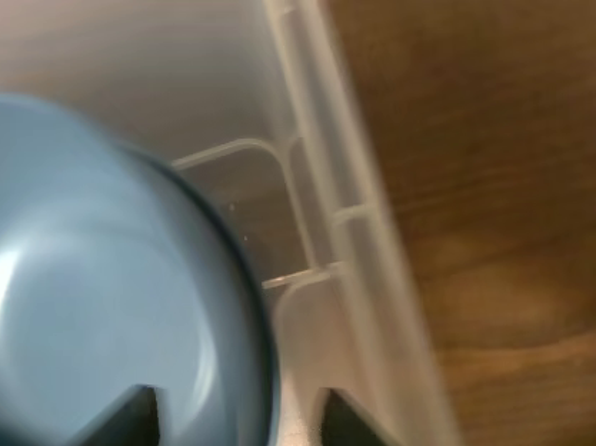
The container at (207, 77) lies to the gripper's left.
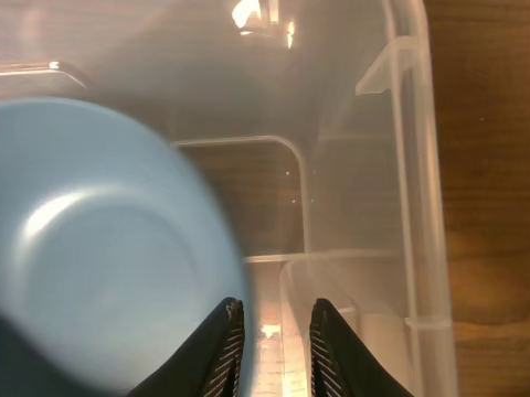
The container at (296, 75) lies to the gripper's right.
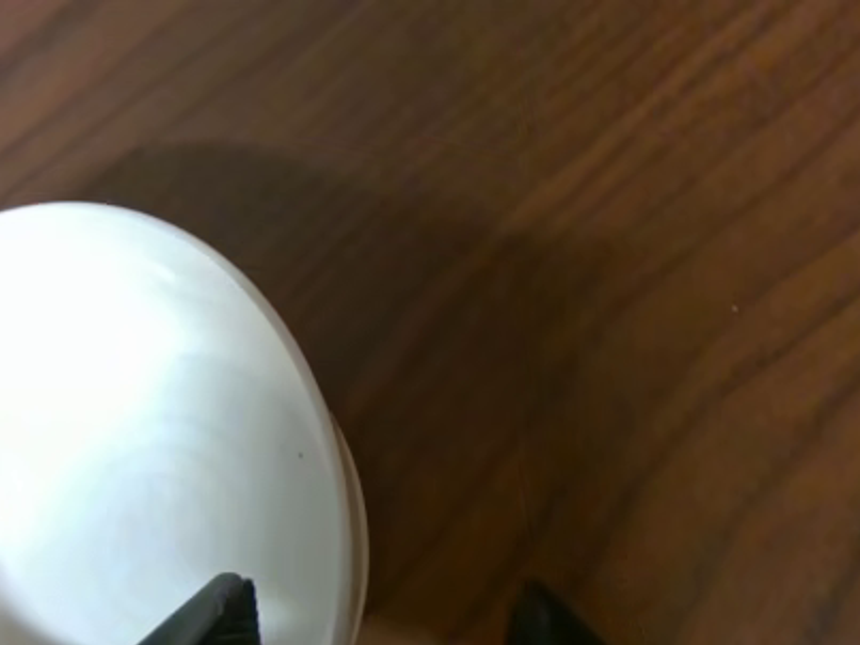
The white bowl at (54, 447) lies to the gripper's left.
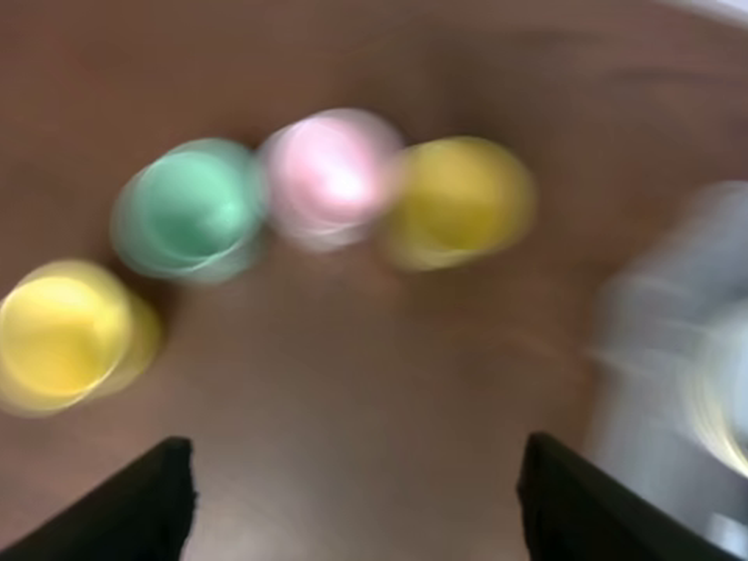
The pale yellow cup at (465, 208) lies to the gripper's right.
